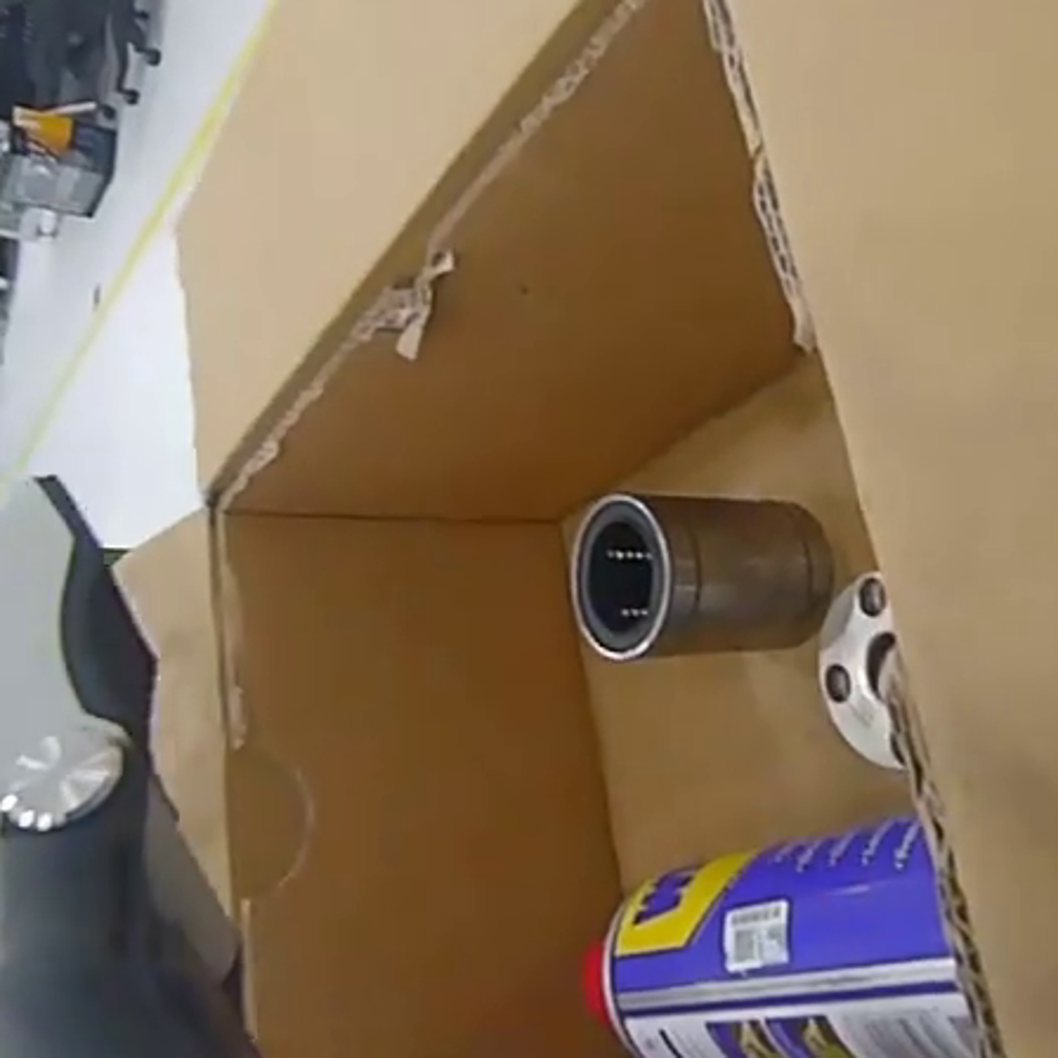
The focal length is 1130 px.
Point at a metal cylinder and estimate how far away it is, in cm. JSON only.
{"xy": [775, 589], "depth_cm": 36.9}
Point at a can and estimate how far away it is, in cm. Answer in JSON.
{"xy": [808, 962], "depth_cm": 30.2}
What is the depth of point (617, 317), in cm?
34.7
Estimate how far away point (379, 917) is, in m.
0.423
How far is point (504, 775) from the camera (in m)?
0.469
